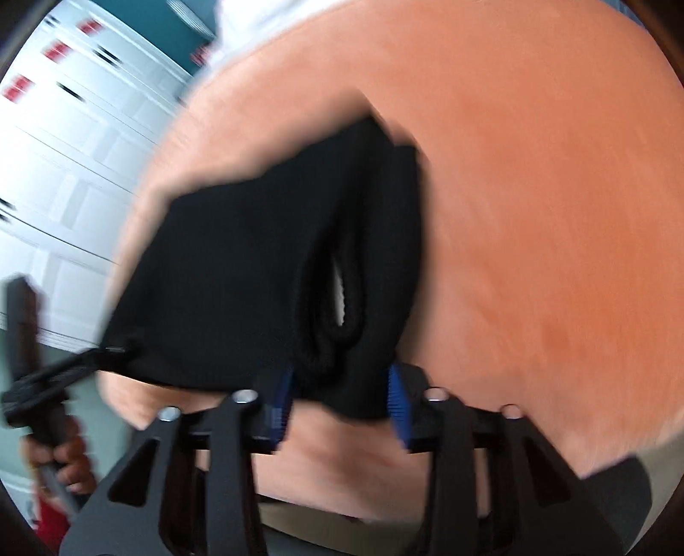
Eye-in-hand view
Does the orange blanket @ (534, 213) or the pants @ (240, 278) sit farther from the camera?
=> pants
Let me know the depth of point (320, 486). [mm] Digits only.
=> 127
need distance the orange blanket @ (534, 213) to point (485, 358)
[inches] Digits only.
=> 3.5
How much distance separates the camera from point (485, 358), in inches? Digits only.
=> 4.4
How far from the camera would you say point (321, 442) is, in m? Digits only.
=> 0.136
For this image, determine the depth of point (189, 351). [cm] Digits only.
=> 18.8
